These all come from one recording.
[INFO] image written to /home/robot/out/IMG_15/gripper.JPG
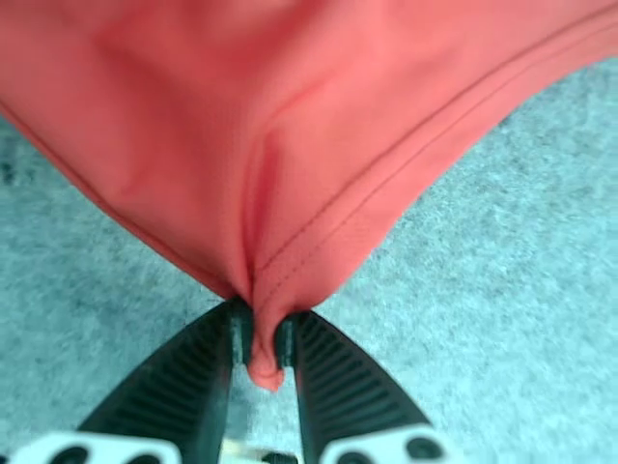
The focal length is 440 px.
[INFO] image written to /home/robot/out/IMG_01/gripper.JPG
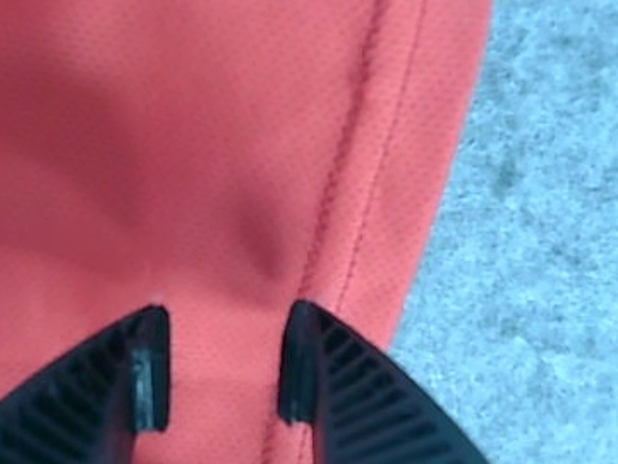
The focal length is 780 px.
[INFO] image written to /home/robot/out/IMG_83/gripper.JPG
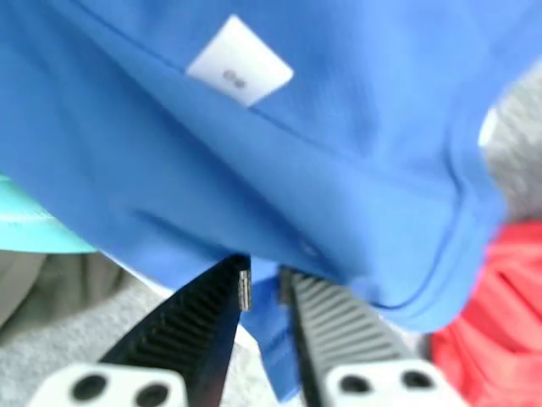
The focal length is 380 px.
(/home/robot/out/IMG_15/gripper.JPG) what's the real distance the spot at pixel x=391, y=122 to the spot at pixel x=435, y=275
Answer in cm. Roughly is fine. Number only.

8

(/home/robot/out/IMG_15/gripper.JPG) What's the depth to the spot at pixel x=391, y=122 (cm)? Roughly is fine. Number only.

16

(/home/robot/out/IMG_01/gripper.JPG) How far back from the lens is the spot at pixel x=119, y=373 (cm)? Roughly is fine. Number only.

10

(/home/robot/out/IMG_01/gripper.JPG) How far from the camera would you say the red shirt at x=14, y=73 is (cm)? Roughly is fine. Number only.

14

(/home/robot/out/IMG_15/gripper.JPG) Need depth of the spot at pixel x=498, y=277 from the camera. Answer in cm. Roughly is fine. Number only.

20

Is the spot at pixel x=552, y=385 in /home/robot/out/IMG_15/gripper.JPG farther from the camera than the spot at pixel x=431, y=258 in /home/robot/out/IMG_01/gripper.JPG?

yes

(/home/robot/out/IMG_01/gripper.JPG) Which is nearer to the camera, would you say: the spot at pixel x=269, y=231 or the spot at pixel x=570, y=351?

spot at pixel x=269, y=231

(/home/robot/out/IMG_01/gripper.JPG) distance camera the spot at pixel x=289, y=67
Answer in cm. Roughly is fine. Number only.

14

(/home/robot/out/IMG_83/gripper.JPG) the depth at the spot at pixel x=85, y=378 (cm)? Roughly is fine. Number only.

7

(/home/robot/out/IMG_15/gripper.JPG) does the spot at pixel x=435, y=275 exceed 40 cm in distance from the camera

no

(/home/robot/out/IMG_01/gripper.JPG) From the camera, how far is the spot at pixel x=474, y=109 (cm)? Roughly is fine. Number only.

15

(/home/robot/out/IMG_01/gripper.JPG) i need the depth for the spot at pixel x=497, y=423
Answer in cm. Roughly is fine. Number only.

17

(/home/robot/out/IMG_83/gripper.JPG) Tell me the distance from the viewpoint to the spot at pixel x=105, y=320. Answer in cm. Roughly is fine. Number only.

17

